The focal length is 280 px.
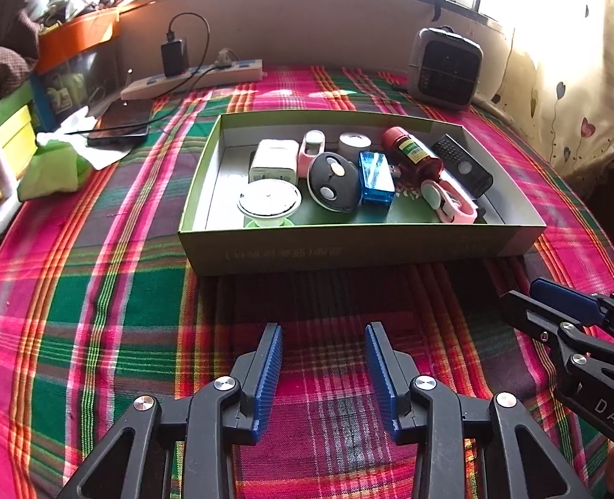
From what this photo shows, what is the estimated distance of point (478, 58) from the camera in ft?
0.957

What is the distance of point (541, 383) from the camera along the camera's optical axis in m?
0.108

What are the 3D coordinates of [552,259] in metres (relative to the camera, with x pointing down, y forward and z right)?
(0.007, 0.173, 0.217)

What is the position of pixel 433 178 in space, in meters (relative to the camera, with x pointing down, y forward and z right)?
(-0.058, 0.199, 0.100)

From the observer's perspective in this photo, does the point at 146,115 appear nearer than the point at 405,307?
No

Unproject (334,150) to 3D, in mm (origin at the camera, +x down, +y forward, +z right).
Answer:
(-90, 238, 24)

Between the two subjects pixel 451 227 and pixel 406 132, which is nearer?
pixel 451 227

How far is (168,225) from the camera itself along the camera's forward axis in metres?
0.176

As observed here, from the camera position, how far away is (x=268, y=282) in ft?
0.495

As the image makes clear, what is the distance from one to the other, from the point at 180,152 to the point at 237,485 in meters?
0.260

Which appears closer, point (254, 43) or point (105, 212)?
point (105, 212)

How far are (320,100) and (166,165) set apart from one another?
22.0 cm

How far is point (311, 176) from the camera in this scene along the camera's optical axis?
0.174 meters

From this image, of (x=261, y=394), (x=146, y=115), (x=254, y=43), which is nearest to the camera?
(x=261, y=394)

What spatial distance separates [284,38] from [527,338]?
61.9 cm

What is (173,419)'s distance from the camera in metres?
0.064

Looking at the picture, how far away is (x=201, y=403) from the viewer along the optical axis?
66 mm

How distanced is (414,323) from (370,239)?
52 millimetres

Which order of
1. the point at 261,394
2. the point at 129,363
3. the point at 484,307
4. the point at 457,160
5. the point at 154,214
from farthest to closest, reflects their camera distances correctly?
1. the point at 457,160
2. the point at 154,214
3. the point at 484,307
4. the point at 129,363
5. the point at 261,394

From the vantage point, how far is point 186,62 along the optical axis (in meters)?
0.373

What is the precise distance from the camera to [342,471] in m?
0.089

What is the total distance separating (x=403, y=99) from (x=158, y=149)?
36.3cm

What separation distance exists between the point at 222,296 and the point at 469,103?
46.6 cm
